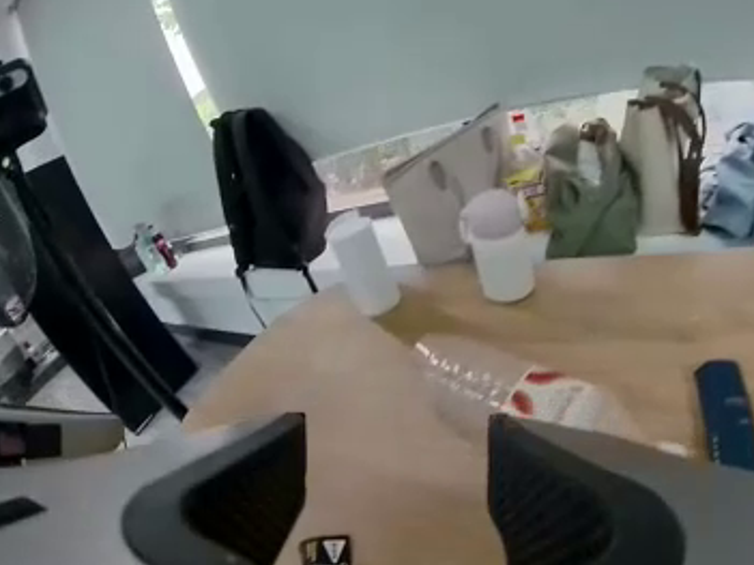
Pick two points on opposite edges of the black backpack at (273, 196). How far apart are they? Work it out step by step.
Real size: about 42.1 cm
Opposite edges: (257, 108), (286, 267)
Size in pixels = sqrt((286 - 257)^2 + (267 - 108)^2) = 162 px
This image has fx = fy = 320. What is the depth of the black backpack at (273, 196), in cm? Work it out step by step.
Distance = focal length * real size / size in pixels = 320 * 42.1 / 162 = 83.2 cm
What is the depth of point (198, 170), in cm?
111.5
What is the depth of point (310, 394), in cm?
35.5
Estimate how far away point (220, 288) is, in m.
1.10
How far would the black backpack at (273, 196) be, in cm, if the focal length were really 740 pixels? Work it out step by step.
Distance = focal length * real size / size in pixels = 740 * 42.1 / 162 = 192.3 cm
